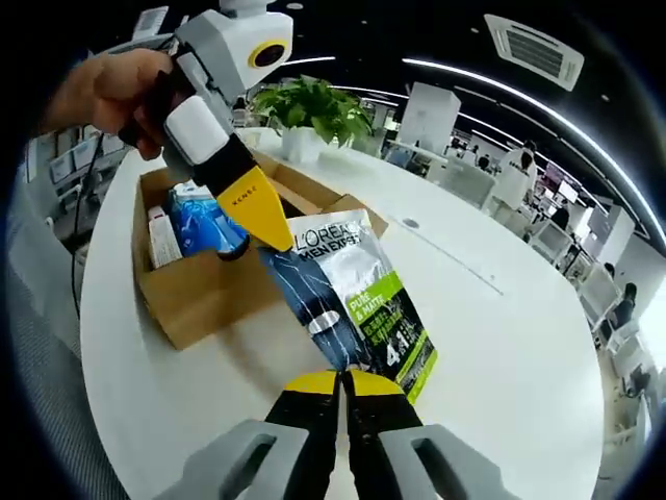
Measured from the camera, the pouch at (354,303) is 5.4 in away.
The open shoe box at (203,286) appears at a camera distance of 5.4 in.
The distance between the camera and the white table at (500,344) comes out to 9.4 in.
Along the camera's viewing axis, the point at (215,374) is 5.8 in out.
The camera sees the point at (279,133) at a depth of 27.9 in.
